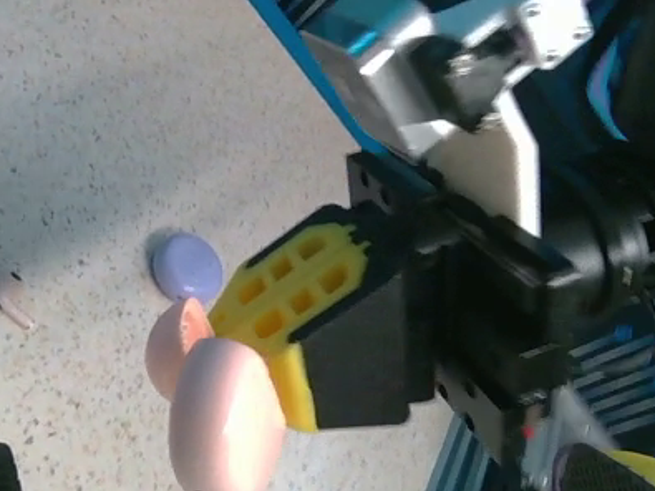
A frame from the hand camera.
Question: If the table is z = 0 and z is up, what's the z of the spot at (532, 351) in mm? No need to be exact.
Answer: about 238 millimetres

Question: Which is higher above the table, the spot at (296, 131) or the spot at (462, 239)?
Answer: the spot at (462, 239)

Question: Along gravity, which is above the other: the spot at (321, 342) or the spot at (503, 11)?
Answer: the spot at (503, 11)

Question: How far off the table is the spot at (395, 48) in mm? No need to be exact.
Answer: about 257 millimetres

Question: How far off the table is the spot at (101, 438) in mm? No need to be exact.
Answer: about 0 millimetres

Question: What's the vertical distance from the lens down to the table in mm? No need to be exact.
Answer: about 311 millimetres

